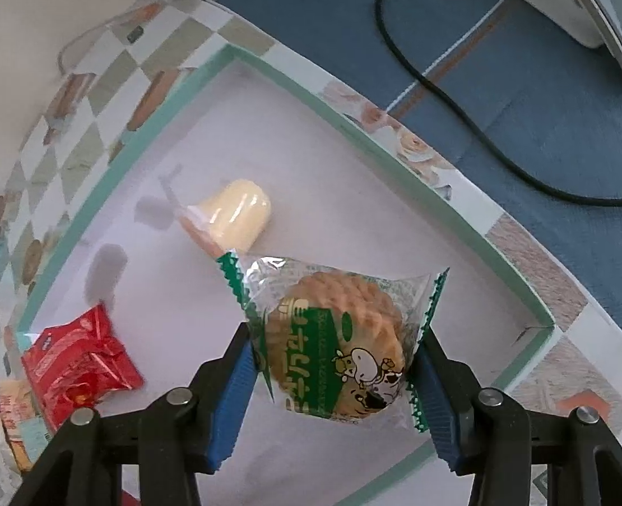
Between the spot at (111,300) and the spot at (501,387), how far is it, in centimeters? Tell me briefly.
It comes to 23.2 cm.

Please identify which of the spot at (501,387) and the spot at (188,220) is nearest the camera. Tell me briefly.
the spot at (501,387)

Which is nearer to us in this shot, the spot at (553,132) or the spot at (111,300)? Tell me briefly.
The spot at (553,132).

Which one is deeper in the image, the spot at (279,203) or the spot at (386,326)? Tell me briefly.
That would be the spot at (279,203).

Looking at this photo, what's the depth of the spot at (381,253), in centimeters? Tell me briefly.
It's about 15.7 cm away.

